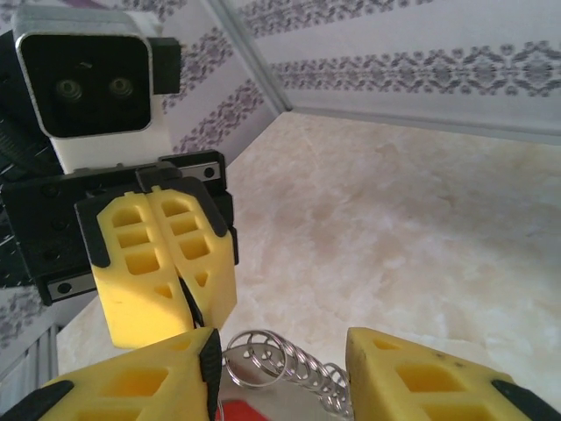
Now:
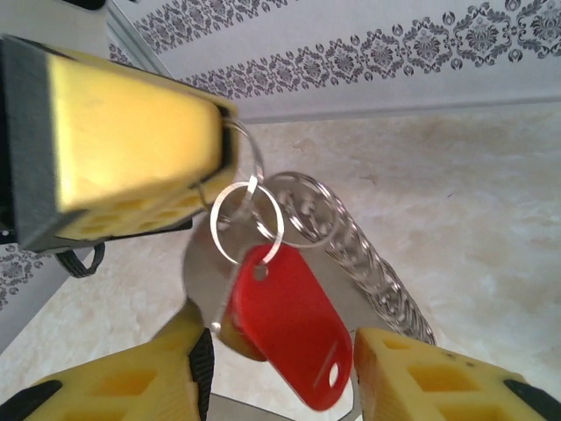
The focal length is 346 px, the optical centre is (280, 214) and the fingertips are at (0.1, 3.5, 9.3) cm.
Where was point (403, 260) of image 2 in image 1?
[467, 290]
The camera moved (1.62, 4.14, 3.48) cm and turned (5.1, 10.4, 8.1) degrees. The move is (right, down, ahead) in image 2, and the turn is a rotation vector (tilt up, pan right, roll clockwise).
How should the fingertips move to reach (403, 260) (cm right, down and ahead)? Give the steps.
Same point in image 1: (467, 290)
Lens distortion: small
Without the rotation = (467, 290) rotated by (-5.1, -10.4, -8.1) degrees = (405, 294)
Disparity in y = 294 − 260 = 34 px
Pixels from centre = 294 − 214 = 80 px
Depth = (focal length × move down − pixels from centre × move ahead) ÷ disparity = (346 × 4.14 − 80 × 3.48) ÷ 34 = (1432.44 − 278.4) ÷ 34 = 1154.04 ÷ 34 = 33.9 cm
Right of the camera = (x − centre x) × depth ÷ focal length = (403 − 280) × 33.9 ÷ 346 = 12.1 cm
Down from the camera = (y − centre y) × depth ÷ focal length = (260 − 214) × 33.9 ÷ 346 = 4.5 cm
Offset = (right, down, depth) − fingertips = (12.1, 4.5, 33.9) − (0.1, 3.5, 9.3) = (12.0, 1.0, 24.6) cm
Would closing now pinch that exact spot? no
